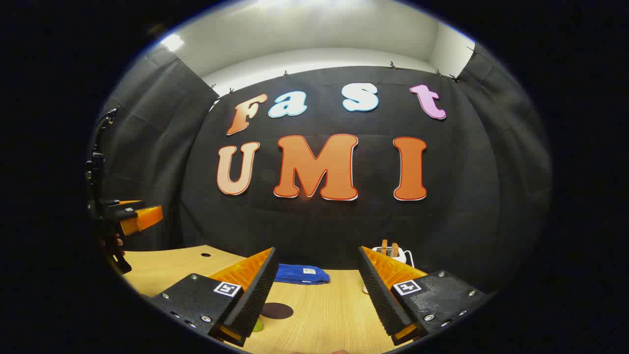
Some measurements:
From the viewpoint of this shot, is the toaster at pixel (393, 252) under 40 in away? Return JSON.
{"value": true}

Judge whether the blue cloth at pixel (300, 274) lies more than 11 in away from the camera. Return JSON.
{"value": true}

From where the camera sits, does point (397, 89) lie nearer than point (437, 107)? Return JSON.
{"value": false}

